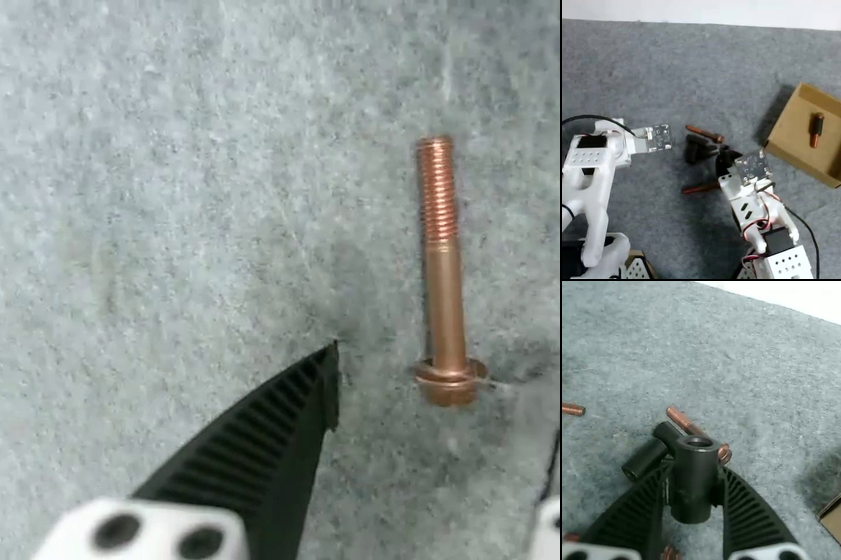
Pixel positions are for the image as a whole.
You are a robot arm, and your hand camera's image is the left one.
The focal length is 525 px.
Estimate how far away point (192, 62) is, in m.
0.191
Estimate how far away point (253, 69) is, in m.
0.179
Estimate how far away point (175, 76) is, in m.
0.197
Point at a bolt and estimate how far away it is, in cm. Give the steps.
Position in the image: (440, 264)
Edges: (451, 141), (451, 405)
Size in pixels = 405 - 141 = 264 px
Actual size ≈ 8.0 cm
Depth = focal length × actual size / size in pixels = 525 × 8.0 / 264 = 15.9 cm
